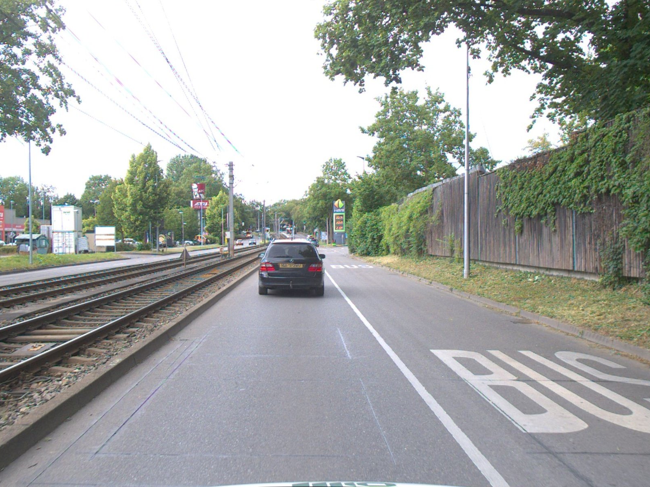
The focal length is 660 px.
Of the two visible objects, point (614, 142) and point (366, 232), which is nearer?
point (614, 142)

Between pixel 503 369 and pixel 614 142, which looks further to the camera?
pixel 614 142

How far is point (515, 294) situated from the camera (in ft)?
51.8

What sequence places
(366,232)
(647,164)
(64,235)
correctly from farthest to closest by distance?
(64,235) > (366,232) > (647,164)

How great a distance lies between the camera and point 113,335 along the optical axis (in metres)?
9.93

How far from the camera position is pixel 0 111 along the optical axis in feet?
103

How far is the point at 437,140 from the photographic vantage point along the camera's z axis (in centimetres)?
4864

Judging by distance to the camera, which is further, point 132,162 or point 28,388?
point 132,162

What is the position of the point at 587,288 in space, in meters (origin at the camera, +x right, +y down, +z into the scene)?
(5.70, 0.93, 14.40)

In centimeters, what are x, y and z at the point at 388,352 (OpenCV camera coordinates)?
(85, 140, 892)

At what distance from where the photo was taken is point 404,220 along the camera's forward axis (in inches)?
1384

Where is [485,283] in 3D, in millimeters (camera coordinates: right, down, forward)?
(4572, 1090, 18790)

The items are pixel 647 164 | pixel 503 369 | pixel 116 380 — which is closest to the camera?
pixel 116 380

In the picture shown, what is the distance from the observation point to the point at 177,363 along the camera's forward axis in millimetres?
7924

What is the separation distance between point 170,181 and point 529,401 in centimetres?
7368

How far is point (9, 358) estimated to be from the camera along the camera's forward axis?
8487 mm

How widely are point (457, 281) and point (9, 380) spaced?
630 inches

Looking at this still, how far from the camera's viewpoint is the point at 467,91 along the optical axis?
2174 centimetres

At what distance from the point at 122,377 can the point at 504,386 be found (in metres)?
4.07

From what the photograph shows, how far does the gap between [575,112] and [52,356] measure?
45.7ft

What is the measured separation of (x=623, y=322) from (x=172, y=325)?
23.3ft

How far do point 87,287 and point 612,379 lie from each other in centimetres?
1635

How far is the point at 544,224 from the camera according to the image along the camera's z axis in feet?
56.6
